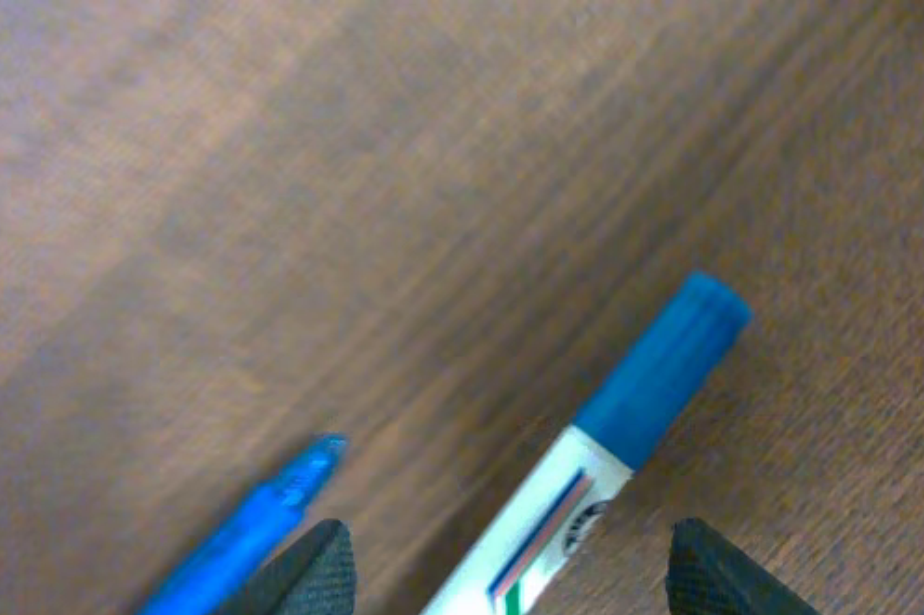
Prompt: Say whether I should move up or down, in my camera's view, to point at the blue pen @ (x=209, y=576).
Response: down

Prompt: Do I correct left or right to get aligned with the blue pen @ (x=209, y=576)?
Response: left

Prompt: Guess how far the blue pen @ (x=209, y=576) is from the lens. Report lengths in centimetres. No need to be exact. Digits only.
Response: 12

